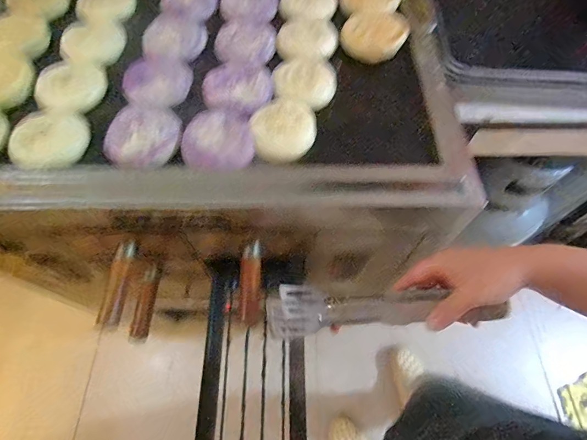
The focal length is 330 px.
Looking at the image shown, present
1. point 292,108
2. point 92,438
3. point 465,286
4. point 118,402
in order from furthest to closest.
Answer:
point 118,402, point 92,438, point 292,108, point 465,286

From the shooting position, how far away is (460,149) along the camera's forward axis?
1.586ft

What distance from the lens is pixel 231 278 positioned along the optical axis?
0.64 metres

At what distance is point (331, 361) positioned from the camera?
1.26 m

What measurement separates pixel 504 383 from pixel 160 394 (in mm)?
1458

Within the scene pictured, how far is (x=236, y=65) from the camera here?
1.783ft

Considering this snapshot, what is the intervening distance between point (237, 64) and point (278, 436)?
609 mm

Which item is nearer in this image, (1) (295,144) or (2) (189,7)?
(1) (295,144)

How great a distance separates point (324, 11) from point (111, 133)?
0.43 m

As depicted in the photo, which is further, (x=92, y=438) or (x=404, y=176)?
(x=92, y=438)

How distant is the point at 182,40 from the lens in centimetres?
57.8

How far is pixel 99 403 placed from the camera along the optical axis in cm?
129.4

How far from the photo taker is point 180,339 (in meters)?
1.72

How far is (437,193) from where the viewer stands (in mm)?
455

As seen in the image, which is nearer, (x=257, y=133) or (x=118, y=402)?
(x=257, y=133)

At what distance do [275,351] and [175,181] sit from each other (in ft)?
1.13

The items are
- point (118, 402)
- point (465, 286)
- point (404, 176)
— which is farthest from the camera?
point (118, 402)

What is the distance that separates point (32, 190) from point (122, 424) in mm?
1316

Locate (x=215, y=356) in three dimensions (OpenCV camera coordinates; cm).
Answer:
(-14.1, 24.5, 60.4)

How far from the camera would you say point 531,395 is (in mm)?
1234

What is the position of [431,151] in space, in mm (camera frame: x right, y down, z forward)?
(189, -94, 461)

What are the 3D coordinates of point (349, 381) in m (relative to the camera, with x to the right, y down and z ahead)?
(0.206, 0.597, 1.234)

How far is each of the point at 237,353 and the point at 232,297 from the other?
101 mm
